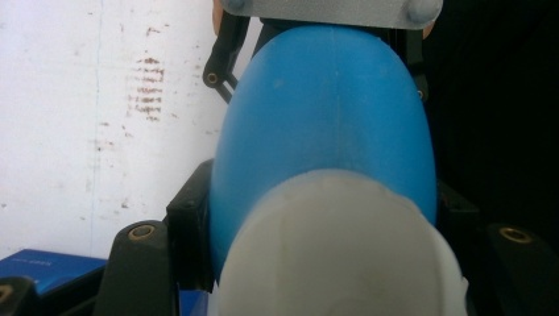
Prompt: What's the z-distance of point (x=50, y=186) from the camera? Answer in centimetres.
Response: 35.7

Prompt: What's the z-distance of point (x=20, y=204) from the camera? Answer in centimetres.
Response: 36.1

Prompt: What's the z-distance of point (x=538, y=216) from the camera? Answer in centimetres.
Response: 33.4

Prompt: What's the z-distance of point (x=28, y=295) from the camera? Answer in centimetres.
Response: 6.2

